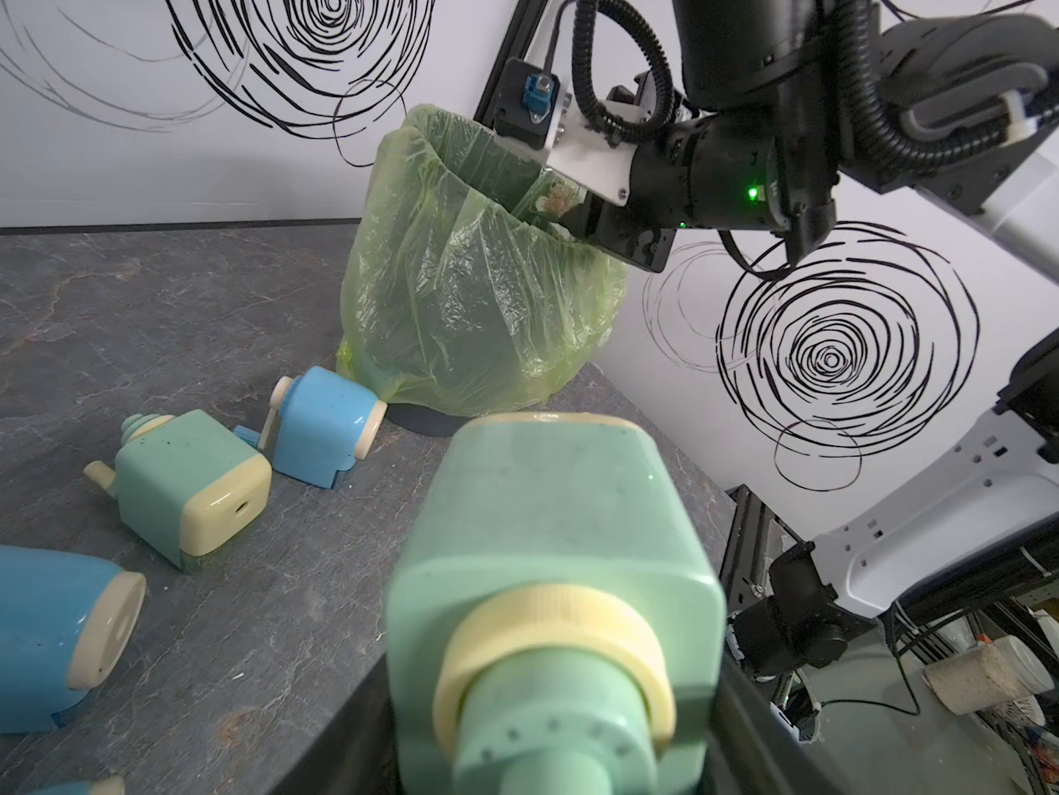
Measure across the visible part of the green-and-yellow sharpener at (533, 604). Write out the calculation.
Real span ≈ 5.3 cm
Edges: (385, 604), (724, 604)
Span in the image = 724 − 385 = 339 px
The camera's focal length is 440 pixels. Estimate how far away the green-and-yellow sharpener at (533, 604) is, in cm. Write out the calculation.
Distance = focal length × real span / span in the image = 440 × 5.3 / 339 = 6.9 cm
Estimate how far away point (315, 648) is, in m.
0.31
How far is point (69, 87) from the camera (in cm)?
38.3
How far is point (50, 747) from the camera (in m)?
0.22
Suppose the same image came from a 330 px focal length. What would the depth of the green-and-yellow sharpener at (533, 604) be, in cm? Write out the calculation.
Distance = focal length × real span / span in the image = 330 × 5.3 / 339 = 5.2 cm
